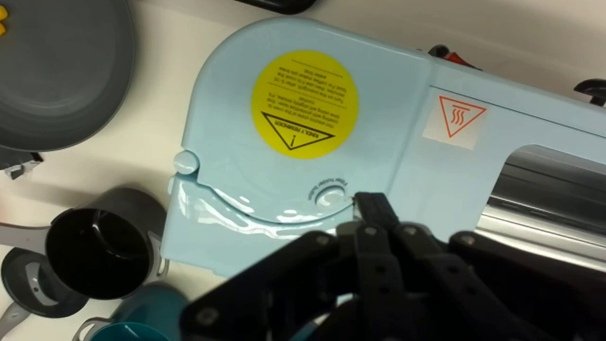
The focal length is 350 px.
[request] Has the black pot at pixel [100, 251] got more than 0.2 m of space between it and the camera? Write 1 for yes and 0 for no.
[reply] 1
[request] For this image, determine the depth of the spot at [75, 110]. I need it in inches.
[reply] 16.2 in
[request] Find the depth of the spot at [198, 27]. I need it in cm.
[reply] 38.9 cm
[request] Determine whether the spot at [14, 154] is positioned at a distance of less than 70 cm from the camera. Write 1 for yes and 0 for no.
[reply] 1
